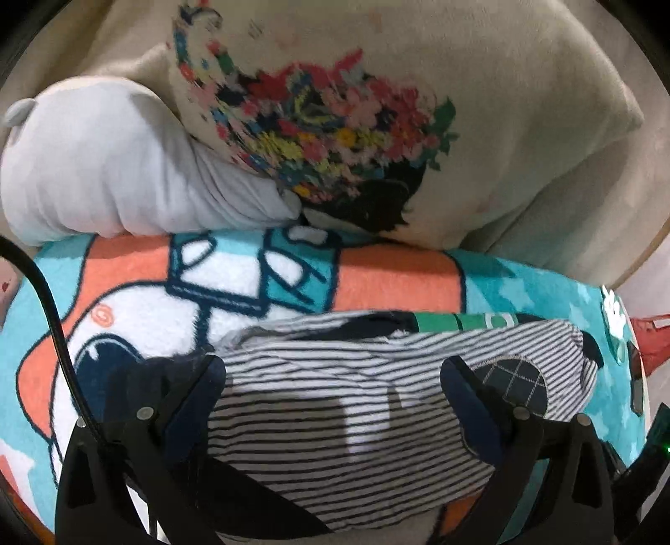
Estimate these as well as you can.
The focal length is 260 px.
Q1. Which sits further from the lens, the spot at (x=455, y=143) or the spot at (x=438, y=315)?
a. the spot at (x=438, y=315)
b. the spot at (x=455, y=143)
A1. a. the spot at (x=438, y=315)

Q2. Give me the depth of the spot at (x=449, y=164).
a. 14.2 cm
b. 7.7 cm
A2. a. 14.2 cm

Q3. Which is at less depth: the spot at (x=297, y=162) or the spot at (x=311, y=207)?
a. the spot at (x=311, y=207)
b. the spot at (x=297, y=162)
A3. b. the spot at (x=297, y=162)

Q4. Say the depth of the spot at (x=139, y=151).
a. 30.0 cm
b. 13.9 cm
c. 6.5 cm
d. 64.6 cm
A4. b. 13.9 cm

